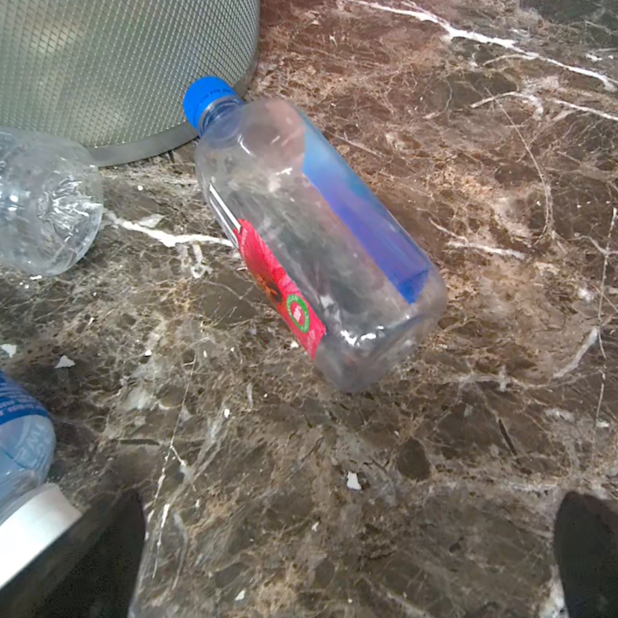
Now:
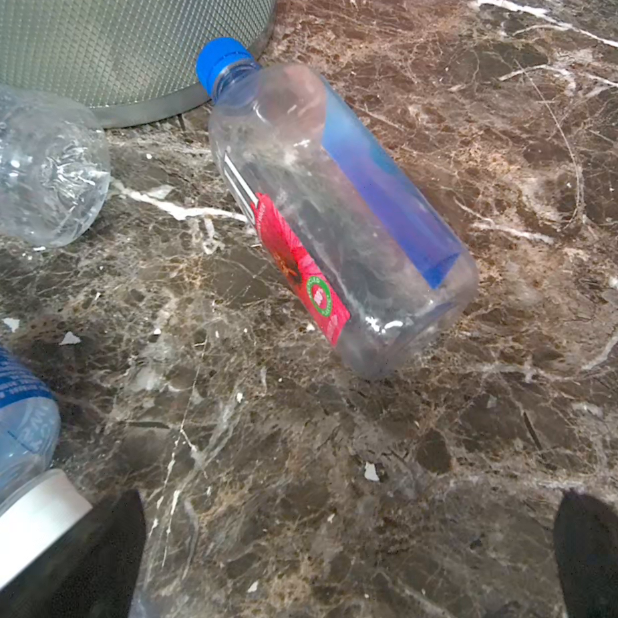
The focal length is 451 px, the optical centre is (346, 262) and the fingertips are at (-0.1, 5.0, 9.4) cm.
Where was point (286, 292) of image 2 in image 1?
[271, 312]
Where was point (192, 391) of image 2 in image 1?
[181, 409]
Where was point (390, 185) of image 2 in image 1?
[363, 208]
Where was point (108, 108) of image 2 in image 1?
[104, 147]
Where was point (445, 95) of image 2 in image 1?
[420, 122]
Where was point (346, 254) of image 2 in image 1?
[324, 274]
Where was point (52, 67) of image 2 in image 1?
[44, 109]
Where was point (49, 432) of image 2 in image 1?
[44, 451]
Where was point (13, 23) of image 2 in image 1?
[6, 71]
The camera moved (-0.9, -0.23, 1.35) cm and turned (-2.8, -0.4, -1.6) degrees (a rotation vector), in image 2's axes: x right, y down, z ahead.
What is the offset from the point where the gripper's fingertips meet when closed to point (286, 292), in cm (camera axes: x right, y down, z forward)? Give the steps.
Same point in image 1: (271, 312)
Lens distortion: small
Corrected for the turn = (271, 312) rotated by (2.8, 0.4, 1.6) degrees = (273, 288)
Disparity in x = 273 - 286 = -13 px
Pixels from centre = 273 - 346 = -73 px
Depth = (focal length × move right - pixels from centre × move ahead) / disparity = (451 × (-0.9) - (-73) × 1.35) / (-13) = (-405.9 - (-98.55)) / (-13) = -307.35 / (-13) = 23.6 cm
Right of the camera = (x - centre x) × depth / focal length = (286 - 346) × 23.6 / 451 = -3.1 cm
Down from the camera = (y - centre y) × depth / focal length = (292 - 262) × 23.6 / 451 = 1.6 cm
Offset = (right, down, depth) - fingertips = (-3.1, 1.6, 23.6) - (-0.1, 5.0, 9.4) = (-3.0, -3.4, 14.2) cm
Would closing now pinch that exact spot? no
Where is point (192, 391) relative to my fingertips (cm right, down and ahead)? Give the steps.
Same point in image 1: (181, 409)
Lens distortion: small, but non-square pixels can throw off triangulation
Depth by eye ≈ 20.5 cm
Right of the camera ≈ -7.0 cm
Down from the camera ≈ 5.5 cm
Offset = (right, down, depth) - fingertips = (-7.0, 5.5, 20.5) - (-0.1, 5.0, 9.4) = (-6.9, 0.5, 11.1) cm
Would closing now pinch that exact spot? no
